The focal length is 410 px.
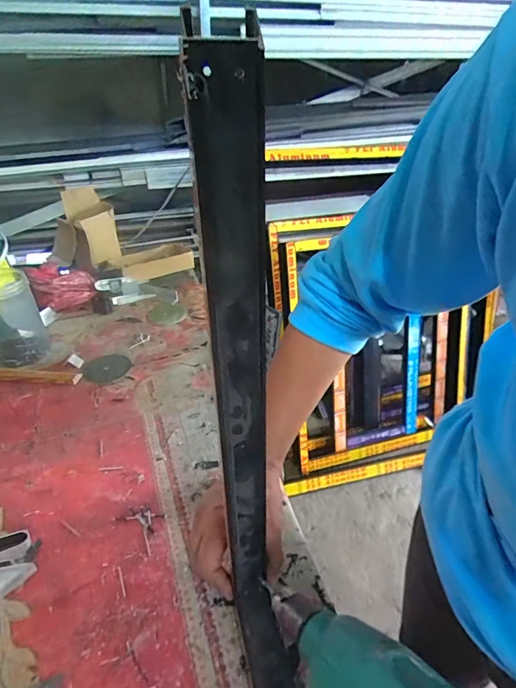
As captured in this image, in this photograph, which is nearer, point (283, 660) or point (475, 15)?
point (283, 660)

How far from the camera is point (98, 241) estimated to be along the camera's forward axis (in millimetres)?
1077

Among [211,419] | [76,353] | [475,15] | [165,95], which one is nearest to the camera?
[211,419]

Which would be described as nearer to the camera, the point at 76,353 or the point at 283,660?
the point at 283,660

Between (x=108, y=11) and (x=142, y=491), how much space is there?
1.223 m

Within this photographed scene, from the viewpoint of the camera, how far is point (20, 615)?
432 mm

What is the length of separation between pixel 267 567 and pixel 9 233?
1616 mm

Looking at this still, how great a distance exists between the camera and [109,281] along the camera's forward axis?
3.309 feet

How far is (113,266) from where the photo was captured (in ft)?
3.397

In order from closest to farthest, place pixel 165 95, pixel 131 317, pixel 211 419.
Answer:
1. pixel 211 419
2. pixel 131 317
3. pixel 165 95

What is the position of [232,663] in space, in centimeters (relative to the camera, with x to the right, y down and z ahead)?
(-2.5, 31.0, 40.0)

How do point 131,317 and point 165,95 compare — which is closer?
point 131,317

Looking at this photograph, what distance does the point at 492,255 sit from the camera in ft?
0.897

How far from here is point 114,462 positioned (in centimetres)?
59.7

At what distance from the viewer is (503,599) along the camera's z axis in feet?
1.226

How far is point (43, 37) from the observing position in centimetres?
106.5

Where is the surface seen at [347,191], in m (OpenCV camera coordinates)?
(0.375, -0.638, 1.720)

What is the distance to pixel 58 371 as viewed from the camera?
0.770 m

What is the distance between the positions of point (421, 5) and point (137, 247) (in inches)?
48.36

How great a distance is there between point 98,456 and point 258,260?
0.479 meters

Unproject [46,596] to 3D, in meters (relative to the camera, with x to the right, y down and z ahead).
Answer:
(-0.230, 0.274, 0.449)

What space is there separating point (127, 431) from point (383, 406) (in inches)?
50.76

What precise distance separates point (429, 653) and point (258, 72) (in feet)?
2.195
